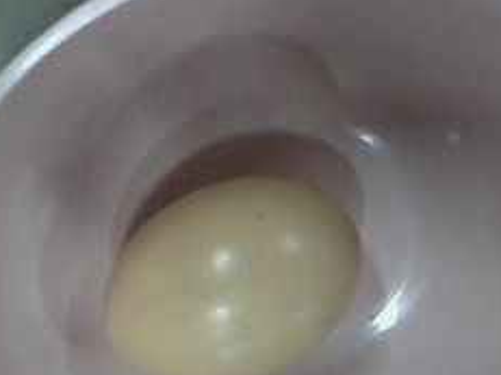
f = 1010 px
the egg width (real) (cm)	5.8
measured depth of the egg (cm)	20.6
